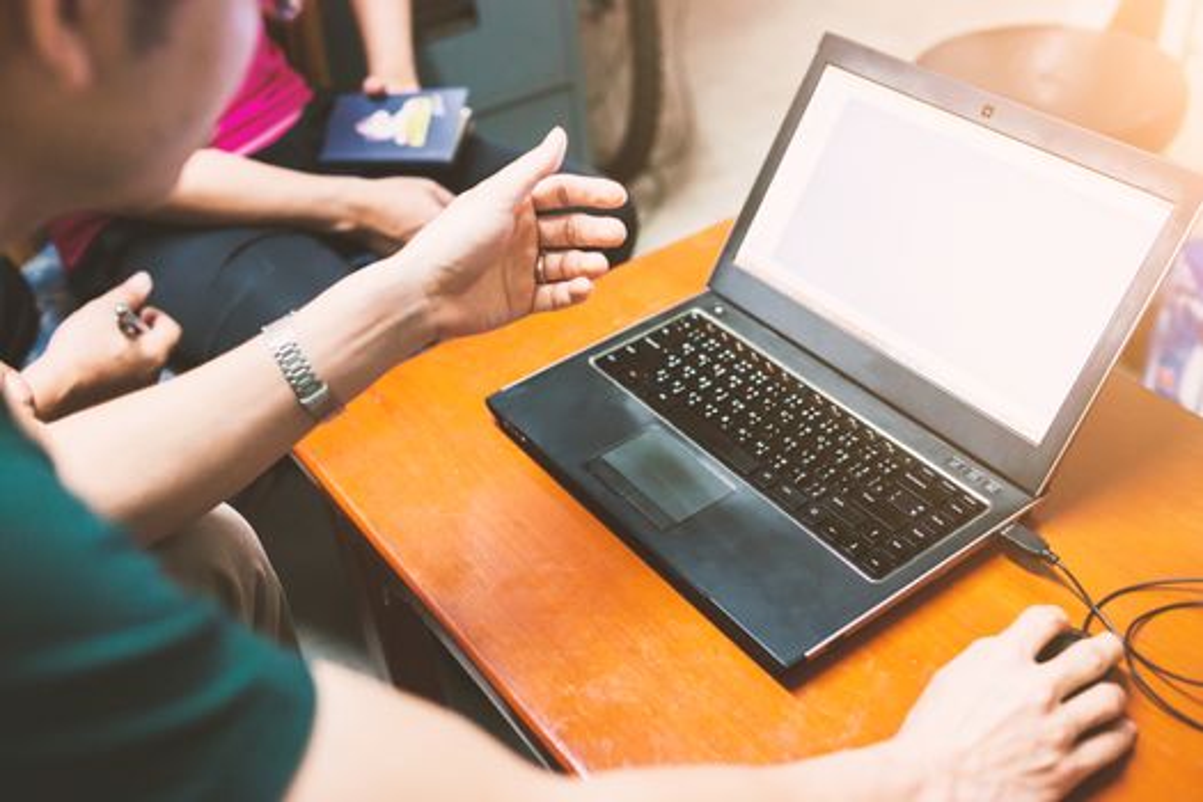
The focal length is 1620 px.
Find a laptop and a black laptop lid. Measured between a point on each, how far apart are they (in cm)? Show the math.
Laptop: at (867, 351), depth ≈ 108.9 cm
Black laptop lid: at (954, 253), depth ≈ 104.9 cm
Difference in the image plane ≈ 8.0 cm
Depth difference = 108.9 - 104.9 = 4.0 cm
Total distance = √(difference in the image plane² + depth difference²) = √(8.0² + 4.0²) = 8.9 cm
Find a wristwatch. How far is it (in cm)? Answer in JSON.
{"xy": [299, 370], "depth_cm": 105.4}
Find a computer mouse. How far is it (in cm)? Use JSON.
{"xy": [1068, 642], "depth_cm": 93.6}
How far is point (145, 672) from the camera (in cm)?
70.7
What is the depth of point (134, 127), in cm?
75.2
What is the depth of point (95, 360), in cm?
125.4
